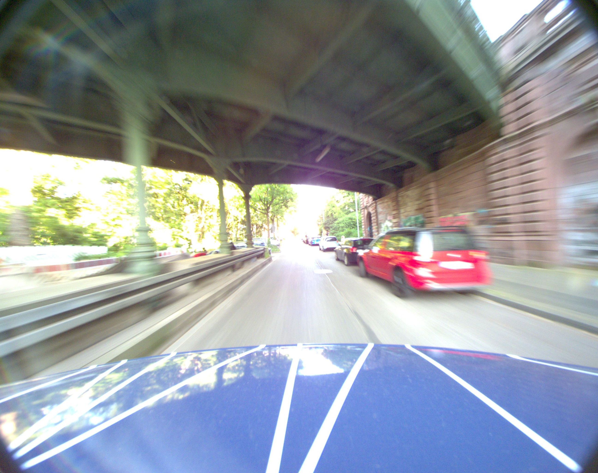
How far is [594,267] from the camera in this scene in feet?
18.2

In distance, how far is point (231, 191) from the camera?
26208 mm

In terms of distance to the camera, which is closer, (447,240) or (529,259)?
(447,240)

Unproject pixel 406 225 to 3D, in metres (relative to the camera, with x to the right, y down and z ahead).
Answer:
(7.27, -0.91, 14.31)

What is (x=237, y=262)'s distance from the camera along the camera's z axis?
26.8ft

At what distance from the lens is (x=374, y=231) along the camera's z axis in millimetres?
20181

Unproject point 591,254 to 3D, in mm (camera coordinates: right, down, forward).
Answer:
(7756, 415, 5597)

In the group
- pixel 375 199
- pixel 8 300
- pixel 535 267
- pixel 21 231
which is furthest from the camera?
pixel 375 199

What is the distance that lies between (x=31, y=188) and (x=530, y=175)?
2327 centimetres

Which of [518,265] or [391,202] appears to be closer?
[518,265]

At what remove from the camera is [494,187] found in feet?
24.7

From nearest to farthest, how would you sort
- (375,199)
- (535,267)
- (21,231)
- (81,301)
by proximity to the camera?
1. (81,301)
2. (535,267)
3. (21,231)
4. (375,199)

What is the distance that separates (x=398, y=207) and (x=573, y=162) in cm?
944

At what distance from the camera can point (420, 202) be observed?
40.9 feet

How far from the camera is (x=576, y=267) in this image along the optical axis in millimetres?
5902

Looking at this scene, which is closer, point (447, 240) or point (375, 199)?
point (447, 240)

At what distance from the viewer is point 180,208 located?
1201 inches

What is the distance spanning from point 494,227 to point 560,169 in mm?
2373

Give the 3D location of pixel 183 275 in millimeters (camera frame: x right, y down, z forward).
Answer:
(-2588, 822, 4659)

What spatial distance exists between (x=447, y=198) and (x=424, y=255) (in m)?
7.78

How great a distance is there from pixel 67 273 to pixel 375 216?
20.1 m

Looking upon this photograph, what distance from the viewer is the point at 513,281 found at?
5882 mm

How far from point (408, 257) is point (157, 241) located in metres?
24.3
